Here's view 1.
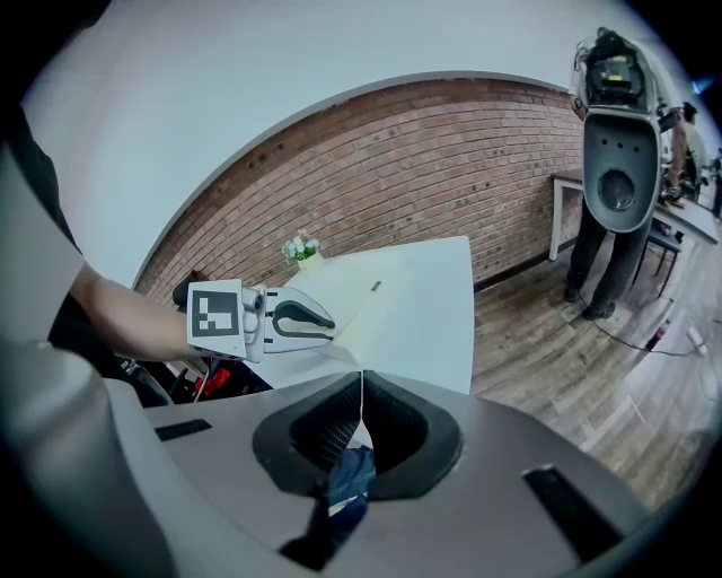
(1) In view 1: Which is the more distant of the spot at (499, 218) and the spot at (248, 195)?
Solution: the spot at (499, 218)
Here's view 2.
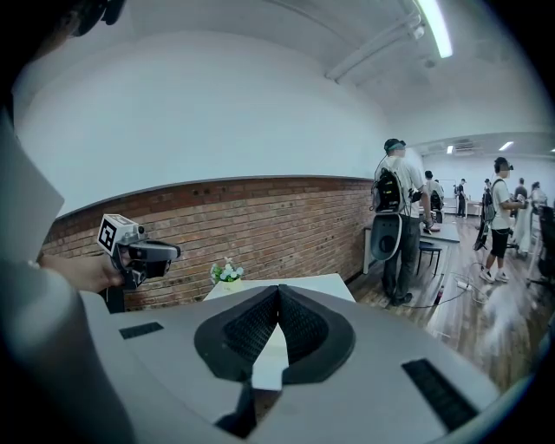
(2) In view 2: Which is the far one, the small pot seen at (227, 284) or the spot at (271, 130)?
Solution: the spot at (271, 130)
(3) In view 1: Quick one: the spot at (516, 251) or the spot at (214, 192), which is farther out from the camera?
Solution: the spot at (516, 251)
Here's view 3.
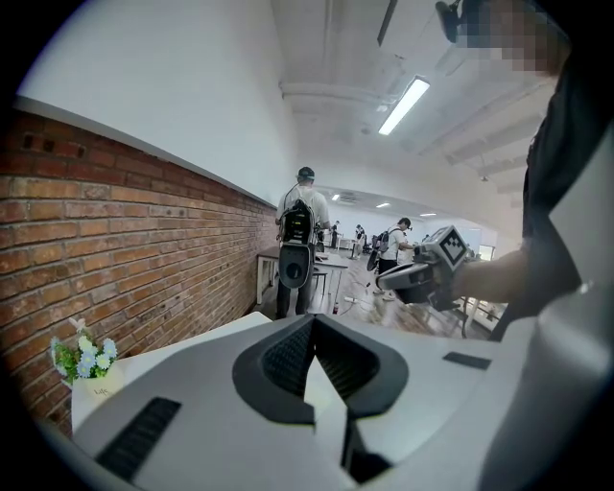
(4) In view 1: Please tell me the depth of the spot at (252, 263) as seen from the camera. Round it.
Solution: ~101 cm
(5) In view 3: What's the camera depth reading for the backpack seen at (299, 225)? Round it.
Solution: ~143 cm
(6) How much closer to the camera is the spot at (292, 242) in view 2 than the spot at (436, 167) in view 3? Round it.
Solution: 150 cm
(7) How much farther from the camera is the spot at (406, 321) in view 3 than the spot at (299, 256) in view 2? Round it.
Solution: 63 cm
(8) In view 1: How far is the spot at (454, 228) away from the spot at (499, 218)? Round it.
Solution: ~37 cm
